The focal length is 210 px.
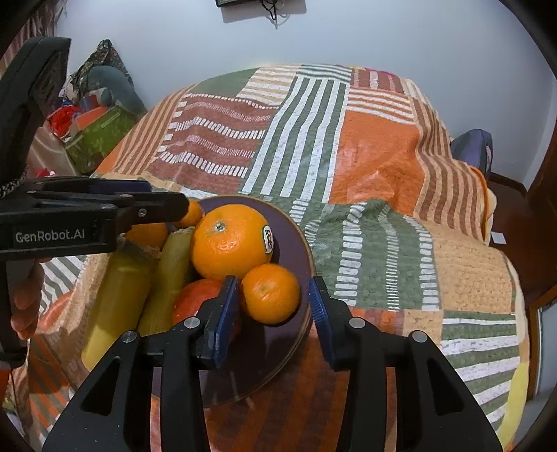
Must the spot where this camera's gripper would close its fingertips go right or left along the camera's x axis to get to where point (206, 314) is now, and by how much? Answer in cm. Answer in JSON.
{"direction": "left", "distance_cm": 2.8}

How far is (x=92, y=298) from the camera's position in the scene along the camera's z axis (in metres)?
0.16

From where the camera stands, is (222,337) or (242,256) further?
(242,256)

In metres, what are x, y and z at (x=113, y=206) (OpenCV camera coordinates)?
(-0.065, -0.010, 0.070)

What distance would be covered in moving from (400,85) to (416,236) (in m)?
0.36

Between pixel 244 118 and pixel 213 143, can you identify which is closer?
pixel 213 143

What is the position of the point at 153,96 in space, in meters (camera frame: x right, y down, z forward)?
(-0.790, -0.888, 1.062)

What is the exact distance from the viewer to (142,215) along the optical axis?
103 mm

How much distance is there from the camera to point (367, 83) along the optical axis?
0.31 metres

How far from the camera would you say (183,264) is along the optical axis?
0.15m

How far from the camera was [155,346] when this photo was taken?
2.46 inches

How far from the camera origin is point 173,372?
0.160ft

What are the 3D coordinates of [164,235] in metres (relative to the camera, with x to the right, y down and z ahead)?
(-0.092, 0.004, 0.169)

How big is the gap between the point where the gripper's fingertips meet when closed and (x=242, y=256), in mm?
29

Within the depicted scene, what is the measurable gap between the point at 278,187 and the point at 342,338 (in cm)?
19.9

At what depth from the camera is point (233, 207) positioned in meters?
0.15

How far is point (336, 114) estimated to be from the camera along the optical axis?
278mm

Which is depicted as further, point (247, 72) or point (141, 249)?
point (247, 72)

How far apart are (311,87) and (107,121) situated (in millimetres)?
1357

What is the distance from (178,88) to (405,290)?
144.1 cm

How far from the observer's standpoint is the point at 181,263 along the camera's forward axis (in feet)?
0.50

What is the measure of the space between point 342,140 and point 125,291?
271mm

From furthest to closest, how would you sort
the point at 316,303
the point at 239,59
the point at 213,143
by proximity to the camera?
1. the point at 239,59
2. the point at 213,143
3. the point at 316,303

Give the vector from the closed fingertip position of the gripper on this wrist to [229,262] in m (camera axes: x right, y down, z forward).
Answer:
(-0.028, -0.016, 0.007)

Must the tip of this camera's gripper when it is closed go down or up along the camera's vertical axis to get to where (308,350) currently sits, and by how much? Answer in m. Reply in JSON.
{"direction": "down", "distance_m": 0.040}

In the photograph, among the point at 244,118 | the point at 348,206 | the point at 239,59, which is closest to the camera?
the point at 348,206

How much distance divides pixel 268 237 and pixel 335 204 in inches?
3.79
